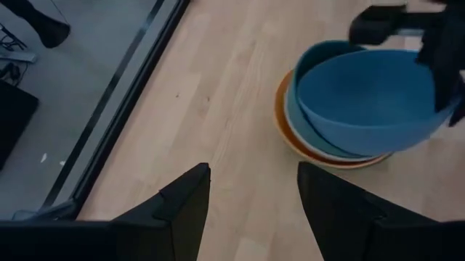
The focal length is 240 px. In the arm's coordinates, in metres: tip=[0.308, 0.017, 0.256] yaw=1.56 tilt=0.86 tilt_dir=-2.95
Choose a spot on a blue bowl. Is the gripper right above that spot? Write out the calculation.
Blue bowl: pixel (367, 98)
Going straight down, the gripper lands at: (282, 229)
Offset right in the image ≈ 0.121 m
Offset up in the image ≈ 0.138 m
Image right, in the arm's axes = (cos(yaw), sin(yaw)) = (cos(1.56), sin(1.56)) = (0.011, 1.000)
Image up, in the arm's axes = (-sin(yaw), cos(yaw)) = (-1.000, 0.011)
Move = offset right × image right + offset up × image up = 0.121 × (0.011, 1.000) + 0.138 × (-1.000, 0.011) = (-0.137, 0.123) m
Target = tip + move = (0.308, 0.017) + (-0.137, 0.123) = (0.171, 0.140) m
Length of the move = √((-0.137)² + 0.123²) = 0.184 m
Lined up (within 0.02 m)? 0.184 ≥ 0.02, so no
